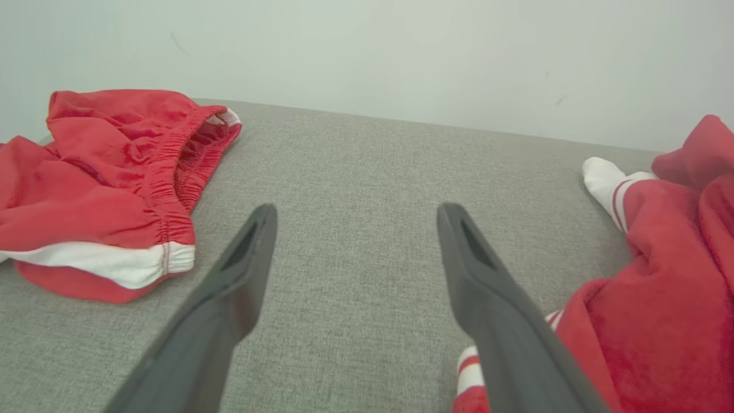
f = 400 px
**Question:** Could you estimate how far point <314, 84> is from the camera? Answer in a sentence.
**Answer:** The camera is 62.1 cm from point <314, 84>.

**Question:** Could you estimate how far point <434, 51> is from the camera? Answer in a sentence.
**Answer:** The camera is 58.5 cm from point <434, 51>.

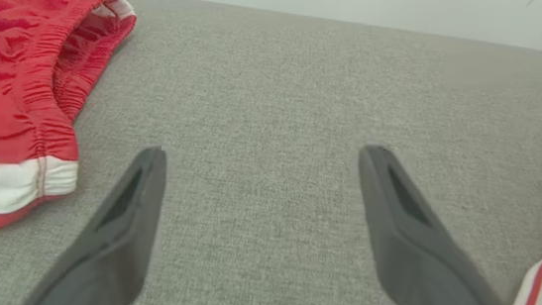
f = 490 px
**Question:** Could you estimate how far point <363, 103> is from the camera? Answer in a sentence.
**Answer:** The camera is 30.7 cm from point <363, 103>.

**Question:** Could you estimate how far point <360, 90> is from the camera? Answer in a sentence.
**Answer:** The camera is 32.1 cm from point <360, 90>.

